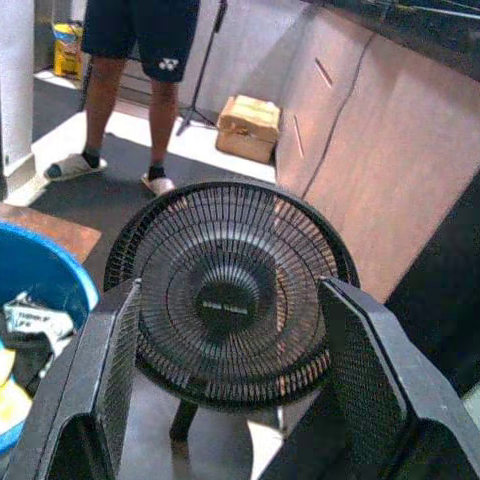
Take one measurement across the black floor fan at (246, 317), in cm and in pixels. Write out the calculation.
Real size ~ 30.6 cm
Edges: (192, 185), (283, 404)
Size in pixels = sqrt((283 - 192)**2 + (404 - 185)**2) = 237 px
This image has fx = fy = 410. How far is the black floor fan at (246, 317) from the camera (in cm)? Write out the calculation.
Depth = focal length * real size / size in pixels = 410 * 30.6 / 237 = 52.9 cm
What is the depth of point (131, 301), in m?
0.098
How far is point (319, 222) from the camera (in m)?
0.477
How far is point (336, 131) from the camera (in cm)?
112.4
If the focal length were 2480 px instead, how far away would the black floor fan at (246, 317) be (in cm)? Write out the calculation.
Depth = focal length * real size / size in pixels = 2480 * 30.6 / 237 = 320.2 cm
